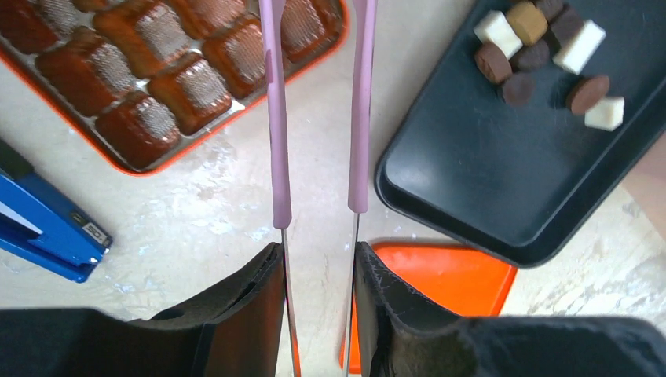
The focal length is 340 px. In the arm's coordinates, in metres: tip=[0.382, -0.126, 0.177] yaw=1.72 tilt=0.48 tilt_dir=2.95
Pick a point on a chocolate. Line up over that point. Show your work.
Chocolate: at (590, 90)
Spot straight below the gripper: (296, 153)
Gap right in the picture ≈ 0.261 m
Gap up in the picture ≈ 0.053 m
Picture right, in the arm's axes = (cos(yaw), sin(yaw)) = (cos(1.72), sin(1.72)) = (-0.149, 0.989)
Picture up, in the arm's axes = (-sin(yaw), cos(yaw)) = (-0.989, -0.149)
Move = gap right × picture right + gap up × picture up = 0.261 × (-0.149, 0.989) + 0.053 × (-0.989, -0.149) = (-0.091, 0.250) m
Target = tip + move = (0.382, -0.126) + (-0.091, 0.250) = (0.291, 0.124) m
Distance to move = √((-0.091)² + 0.250²) = 0.266 m
Lined up to begin with (within 0.02 m)? 0.266 ≥ 0.02, so no
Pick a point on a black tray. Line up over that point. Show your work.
Black tray: at (500, 173)
Spot straight below the gripper: (296, 153)
Gap right in the picture ≈ 0.203 m
Gap up in the picture ≈ -0.028 m
Picture right, in the arm's axes = (cos(yaw), sin(yaw)) = (cos(1.72), sin(1.72)) = (-0.149, 0.989)
Picture up, in the arm's axes = (-sin(yaw), cos(yaw)) = (-0.989, -0.149)
Move = gap right × picture right + gap up × picture up = 0.203 × (-0.149, 0.989) + (-0.028) × (-0.989, -0.149) = (-0.003, 0.205) m
Target = tip + move = (0.382, -0.126) + (-0.003, 0.205) = (0.379, 0.079) m
Distance to move = √((-0.003)² + 0.205²) = 0.205 m
Lined up to begin with (within 0.02 m)? 0.205 ≥ 0.02, so no
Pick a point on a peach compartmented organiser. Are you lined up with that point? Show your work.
Peach compartmented organiser: at (144, 67)
Spot straight below the gripper: (296, 153)
Gap right in the picture ≈ -0.098 m
Gap up in the picture ≈ 0.072 m
Picture right, in the arm's axes = (cos(yaw), sin(yaw)) = (cos(1.72), sin(1.72)) = (-0.149, 0.989)
Picture up, in the arm's axes = (-sin(yaw), cos(yaw)) = (-0.989, -0.149)
Move = gap right × picture right + gap up × picture up = -0.098 × (-0.149, 0.989) + 0.072 × (-0.989, -0.149) = (-0.057, -0.108) m
Target = tip + move = (0.382, -0.126) + (-0.057, -0.108) = (0.325, -0.234) m
Distance to move = √((-0.057)² + (-0.108)²) = 0.122 m
Lined up (within 0.02 m)? 0.122 ≥ 0.02, so no
